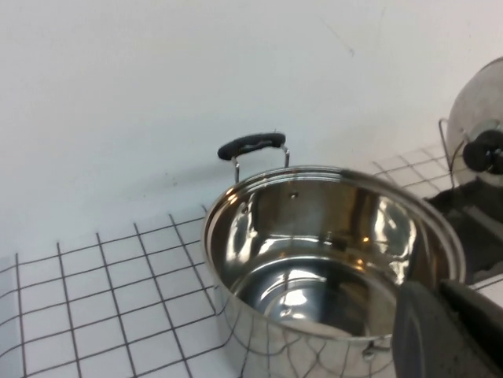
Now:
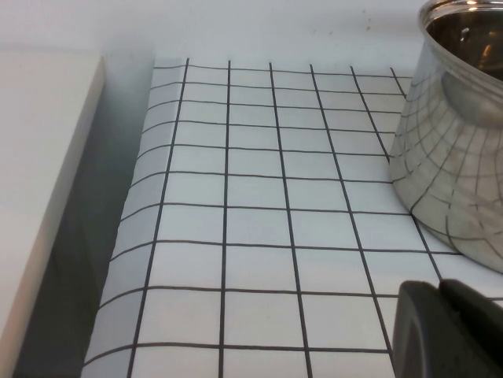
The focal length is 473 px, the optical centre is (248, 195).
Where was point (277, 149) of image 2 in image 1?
[123, 343]
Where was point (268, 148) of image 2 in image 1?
[115, 346]
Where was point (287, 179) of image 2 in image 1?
[138, 376]
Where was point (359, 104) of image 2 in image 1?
[185, 259]
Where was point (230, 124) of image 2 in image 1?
[75, 328]
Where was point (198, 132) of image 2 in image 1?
[46, 351]
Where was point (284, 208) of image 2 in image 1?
out of view
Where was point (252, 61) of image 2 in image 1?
[80, 236]
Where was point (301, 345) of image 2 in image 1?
out of view
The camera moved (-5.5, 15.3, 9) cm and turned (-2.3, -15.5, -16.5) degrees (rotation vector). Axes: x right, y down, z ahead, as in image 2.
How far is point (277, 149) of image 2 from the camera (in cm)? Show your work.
Match in image 1: (123, 343)
Lens distortion: small
Without the rotation = (123, 343) rotated by (2.3, 15.5, 16.5) degrees = (221, 295)
Disparity in y = 295 − 149 = 146 px
Pixels from centre = 295 − 195 = 100 px
Depth = (focal length × move down − pixels from centre × move ahead) / disparity = (473 × 15.3 − 100 × 9) / 146 = (7236.9 − 900) / 146 = 6336.9 / 146 = 43.4 cm
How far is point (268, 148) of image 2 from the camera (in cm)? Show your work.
Match in image 1: (115, 346)
Lens distortion: small
Without the rotation = (115, 346) rotated by (2.3, 15.5, 16.5) degrees = (213, 295)
Disparity in y = 295 − 148 = 147 px
Pixels from centre = 295 − 195 = 100 px
Depth = (focal length × move down − pixels from centre × move ahead) / disparity = (473 × 15.3 − 100 × 9) / 147 = (7236.9 − 900) / 147 = 6336.9 / 147 = 43.1 cm
